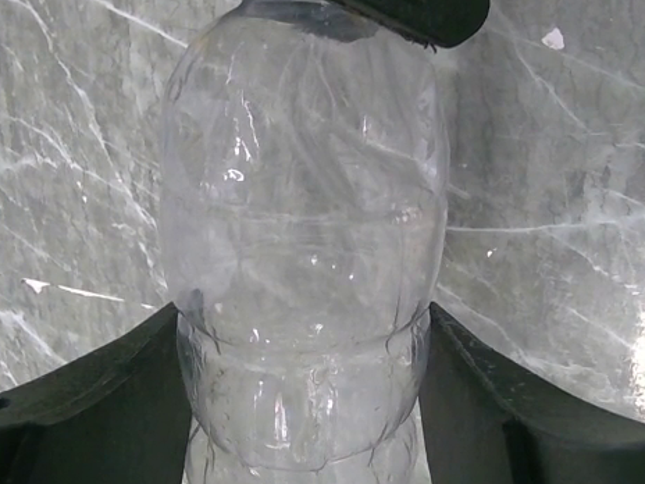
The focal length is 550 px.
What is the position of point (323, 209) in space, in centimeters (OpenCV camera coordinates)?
(0.0, -0.6, 9.5)

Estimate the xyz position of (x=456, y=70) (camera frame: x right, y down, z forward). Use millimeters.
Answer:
(65, -83, 261)

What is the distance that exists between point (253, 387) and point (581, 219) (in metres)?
0.206

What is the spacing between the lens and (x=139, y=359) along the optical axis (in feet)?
0.323

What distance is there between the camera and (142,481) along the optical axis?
96 millimetres

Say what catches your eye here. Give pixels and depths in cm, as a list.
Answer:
- bottle [303,185]: 9.5 cm

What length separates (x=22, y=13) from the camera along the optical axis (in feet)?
1.190

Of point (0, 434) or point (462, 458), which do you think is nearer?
point (0, 434)

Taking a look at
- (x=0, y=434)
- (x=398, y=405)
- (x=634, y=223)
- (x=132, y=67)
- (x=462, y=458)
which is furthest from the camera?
(x=132, y=67)

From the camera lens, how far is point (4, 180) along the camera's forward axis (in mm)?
403

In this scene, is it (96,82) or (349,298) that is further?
(96,82)

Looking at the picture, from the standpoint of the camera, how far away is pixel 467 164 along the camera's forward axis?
0.268 meters

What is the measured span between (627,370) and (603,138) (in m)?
0.113

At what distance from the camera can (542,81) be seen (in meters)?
0.247

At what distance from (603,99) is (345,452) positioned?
8.20 inches

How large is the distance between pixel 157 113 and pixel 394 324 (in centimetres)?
27.6

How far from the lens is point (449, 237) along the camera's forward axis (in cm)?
28.0

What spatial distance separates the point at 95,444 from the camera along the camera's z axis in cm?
7.7
